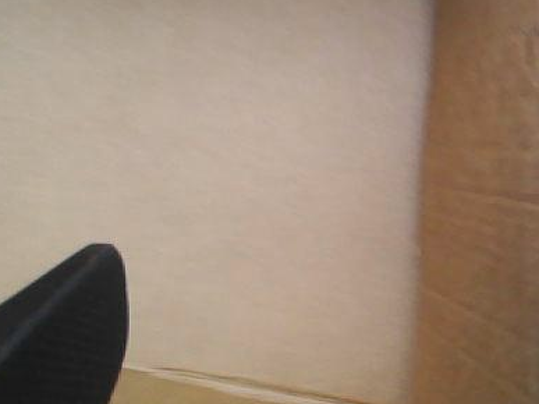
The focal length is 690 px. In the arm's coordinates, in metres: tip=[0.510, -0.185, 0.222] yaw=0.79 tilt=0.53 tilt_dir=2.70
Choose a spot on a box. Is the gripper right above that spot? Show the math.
Box: pixel (287, 56)
Spot straight below the gripper: (412, 248)
Gap right in the picture ≈ -0.052 m
Gap up in the picture ≈ 0.077 m
Picture right, in the arm's axes = (cos(yaw), sin(yaw)) = (cos(0.79), sin(0.79)) = (0.704, 0.710)
Picture up, in the arm's axes = (-sin(yaw), cos(yaw)) = (-0.710, 0.704)
Move = gap right × picture right + gap up × picture up = -0.052 × (0.704, 0.710) + 0.077 × (-0.710, 0.704) = (-0.091, 0.017) m
New position = tip + move = (0.510, -0.185) + (-0.091, 0.017) = (0.419, -0.168) m
Distance to move = √((-0.091)² + 0.017²) = 0.093 m
Lined up (within 0.02 m)? 0.093 ≥ 0.02, so no
